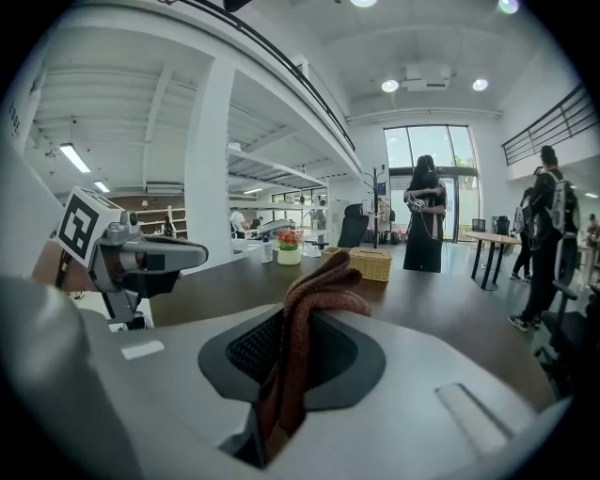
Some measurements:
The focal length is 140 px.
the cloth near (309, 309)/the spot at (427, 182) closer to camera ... cloth near (309, 309)
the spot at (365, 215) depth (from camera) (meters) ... 1.50
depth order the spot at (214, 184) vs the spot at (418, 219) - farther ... spot at (418, 219)
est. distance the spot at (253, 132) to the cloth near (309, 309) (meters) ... 3.07
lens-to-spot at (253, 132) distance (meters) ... 2.19
